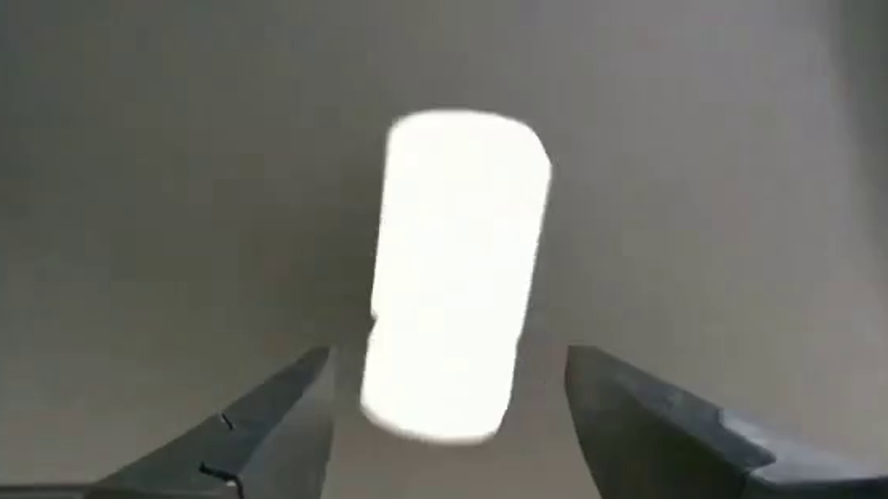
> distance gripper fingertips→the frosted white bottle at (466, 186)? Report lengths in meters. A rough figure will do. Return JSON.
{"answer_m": 0.04}
